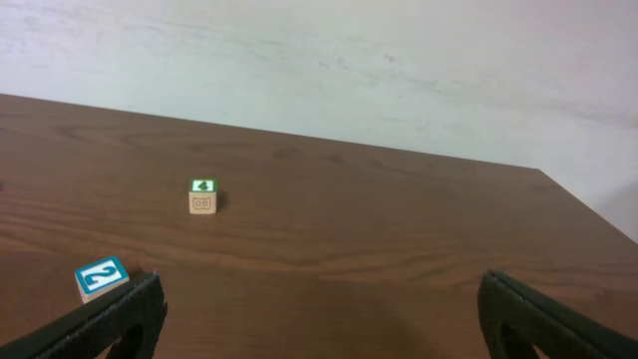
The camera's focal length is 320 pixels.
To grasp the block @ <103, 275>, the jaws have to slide left.
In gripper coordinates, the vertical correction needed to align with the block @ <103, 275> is 100 mm down.
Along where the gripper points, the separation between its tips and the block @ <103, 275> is 121 mm.
